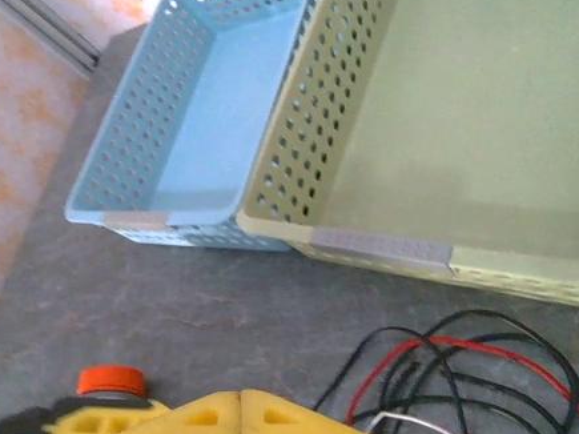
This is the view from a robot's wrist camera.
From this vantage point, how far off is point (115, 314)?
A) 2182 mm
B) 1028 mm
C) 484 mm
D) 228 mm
C

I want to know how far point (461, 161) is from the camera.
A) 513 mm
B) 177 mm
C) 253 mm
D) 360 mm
D

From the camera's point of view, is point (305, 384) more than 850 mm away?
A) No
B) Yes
A

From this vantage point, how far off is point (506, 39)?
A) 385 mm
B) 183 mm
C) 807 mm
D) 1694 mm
A

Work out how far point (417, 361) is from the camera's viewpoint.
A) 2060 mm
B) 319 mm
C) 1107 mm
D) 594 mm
B

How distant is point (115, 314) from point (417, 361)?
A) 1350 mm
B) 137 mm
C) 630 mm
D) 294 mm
D

